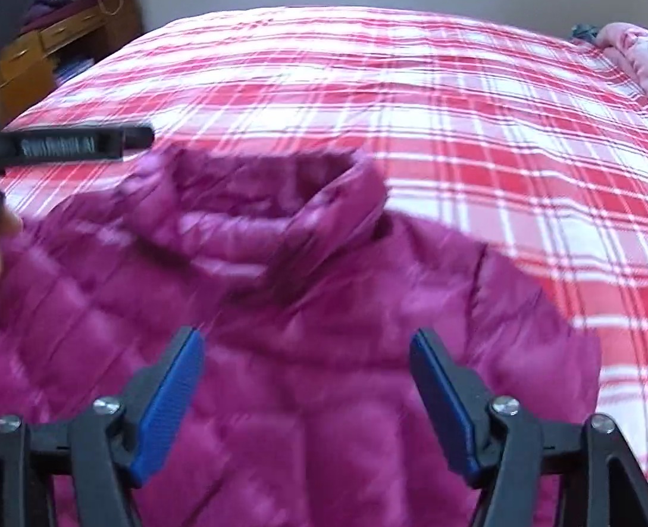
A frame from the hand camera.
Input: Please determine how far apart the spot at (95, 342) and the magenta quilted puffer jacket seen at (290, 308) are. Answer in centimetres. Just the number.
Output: 13
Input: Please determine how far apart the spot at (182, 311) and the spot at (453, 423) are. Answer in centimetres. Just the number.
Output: 19
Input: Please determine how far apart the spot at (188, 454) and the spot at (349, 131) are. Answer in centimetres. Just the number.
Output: 34
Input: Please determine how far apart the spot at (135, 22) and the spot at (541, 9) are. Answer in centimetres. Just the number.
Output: 236
